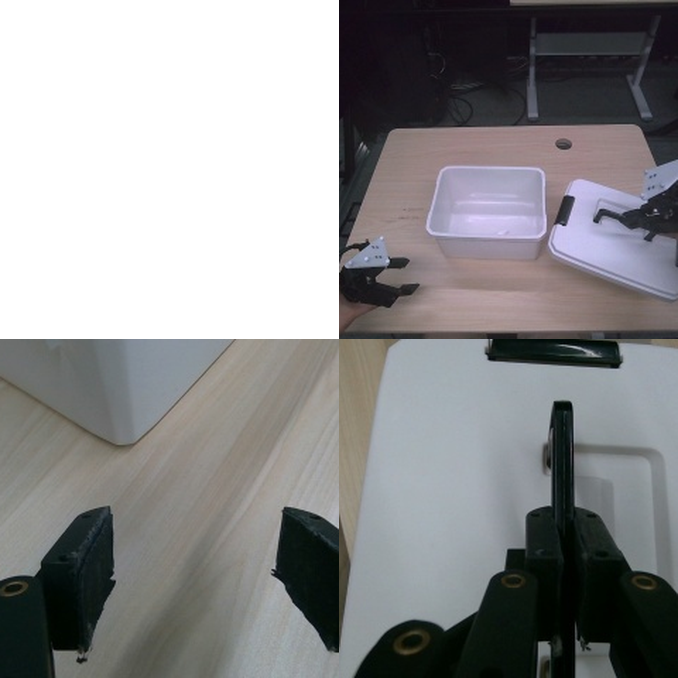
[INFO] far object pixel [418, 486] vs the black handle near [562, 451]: pixel [418, 486]
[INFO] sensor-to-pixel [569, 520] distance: 89 millimeters
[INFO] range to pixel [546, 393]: 155 millimeters
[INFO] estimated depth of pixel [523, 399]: 154 millimeters
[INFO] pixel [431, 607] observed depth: 123 millimeters
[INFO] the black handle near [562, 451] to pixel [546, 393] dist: 77 millimeters
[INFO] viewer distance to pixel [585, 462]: 152 millimeters
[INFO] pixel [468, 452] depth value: 145 millimeters
